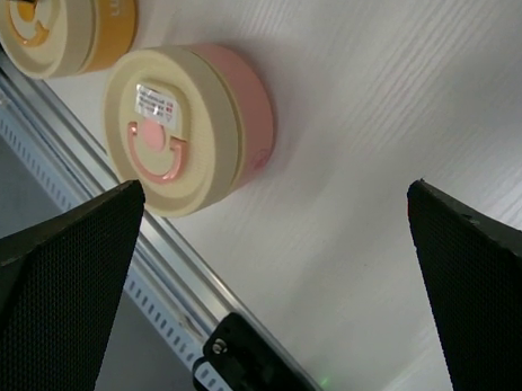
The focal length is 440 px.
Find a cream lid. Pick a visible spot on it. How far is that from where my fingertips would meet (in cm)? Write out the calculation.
Where the fingertips would meet: pixel (271, 190), depth ≈ 14.9 cm
Cream lid: pixel (171, 126), depth ≈ 28.3 cm
Ahead = object depth - fingertip depth = 28.3 - 14.9 = 13.4 cm
Right of the fingertips ≈ -6.7 cm
Down from the fingertips ≈ -2.2 cm
Straight-line distance = √(ahead² + right² + down²) = √(13.4² + (-6.7)² + (-2.2)²) = 15.1 cm
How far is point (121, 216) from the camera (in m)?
0.130
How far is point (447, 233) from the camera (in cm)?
11.5
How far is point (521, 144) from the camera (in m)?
0.232
